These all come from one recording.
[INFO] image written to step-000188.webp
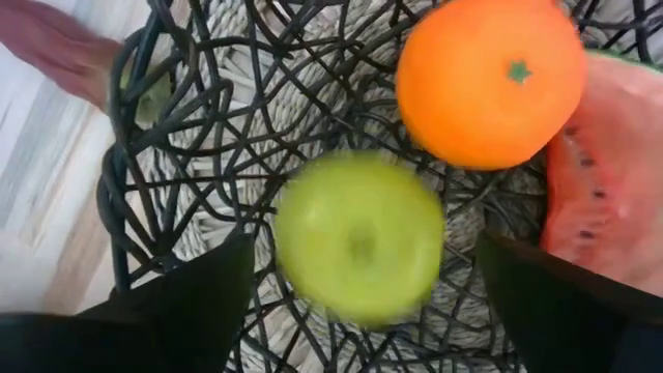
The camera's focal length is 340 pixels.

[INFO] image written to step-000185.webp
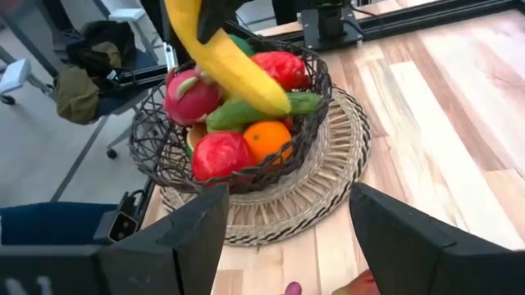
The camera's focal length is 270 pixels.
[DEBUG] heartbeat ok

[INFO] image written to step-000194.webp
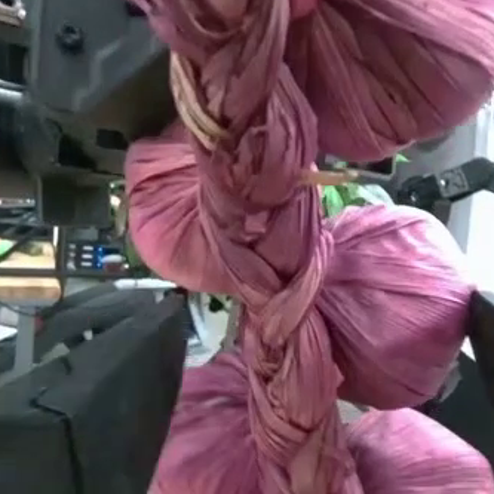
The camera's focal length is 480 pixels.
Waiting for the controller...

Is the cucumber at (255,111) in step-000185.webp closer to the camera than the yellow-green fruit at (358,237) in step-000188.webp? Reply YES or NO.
NO

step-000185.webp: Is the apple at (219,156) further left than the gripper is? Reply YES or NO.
YES

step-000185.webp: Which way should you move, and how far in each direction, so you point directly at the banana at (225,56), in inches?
left 2.1 in / up 2.0 in

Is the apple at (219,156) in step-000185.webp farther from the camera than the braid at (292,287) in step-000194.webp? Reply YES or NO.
YES

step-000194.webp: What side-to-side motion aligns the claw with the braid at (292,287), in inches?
left 0.3 in

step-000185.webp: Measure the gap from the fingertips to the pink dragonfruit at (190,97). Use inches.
13.6 in

